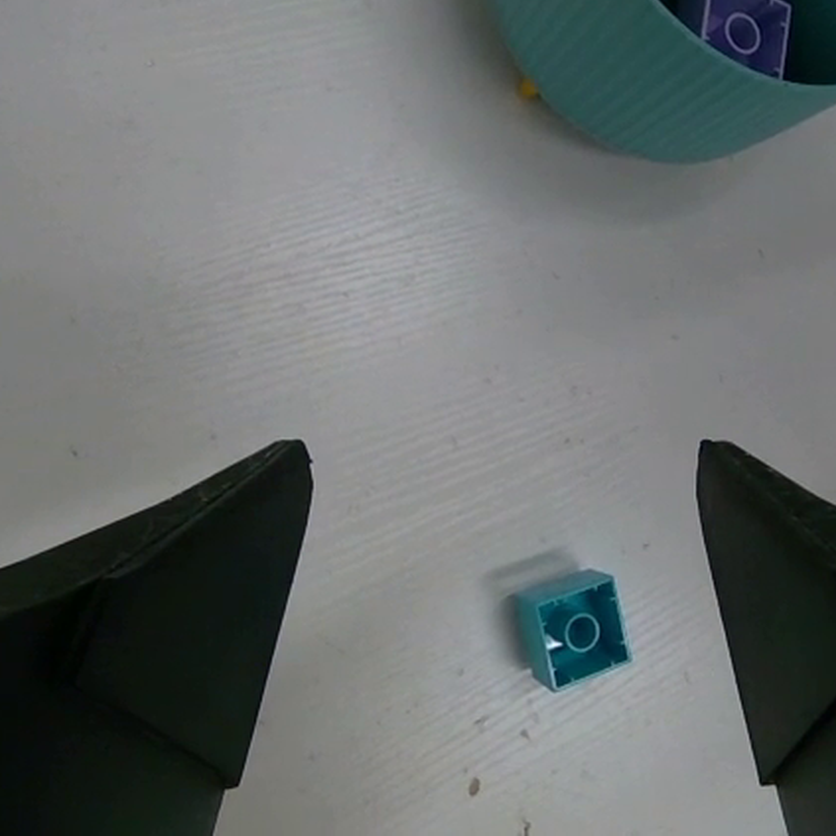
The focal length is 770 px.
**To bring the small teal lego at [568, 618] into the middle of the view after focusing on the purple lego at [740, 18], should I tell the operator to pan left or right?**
left

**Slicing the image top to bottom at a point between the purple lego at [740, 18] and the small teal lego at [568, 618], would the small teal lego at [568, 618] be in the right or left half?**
left

